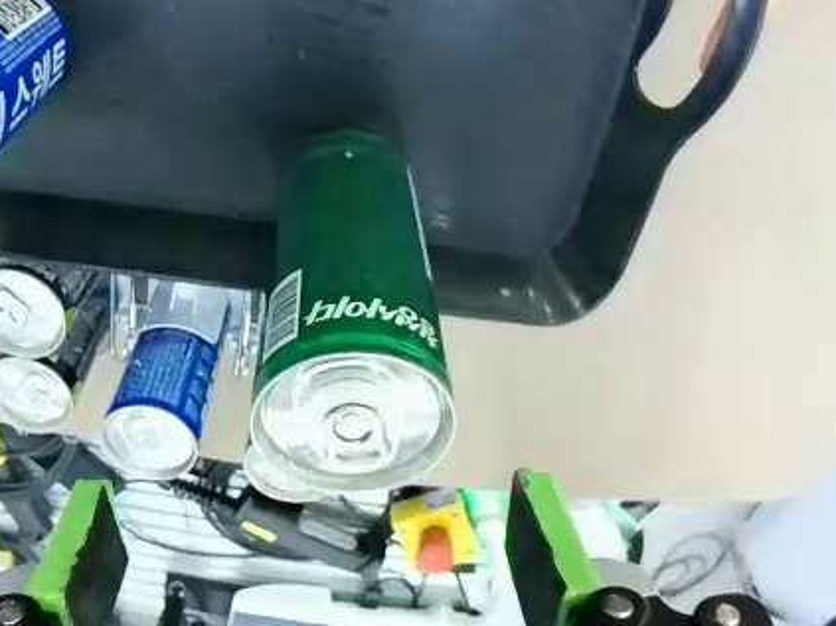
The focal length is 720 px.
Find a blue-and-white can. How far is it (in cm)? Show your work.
Position in the image: (155, 421)
Opposite edges: (125, 372), (210, 391)
Apparent size = √((210 - 125)² + (391 - 372)²) = 87 px
Actual size ≈ 4.6 cm
Depth = focal length · actual size / apparent size = 720 · 4.6 / 87 = 38.1 cm
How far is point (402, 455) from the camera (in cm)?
18.6
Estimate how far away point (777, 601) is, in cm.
160.9
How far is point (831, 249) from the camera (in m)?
0.45
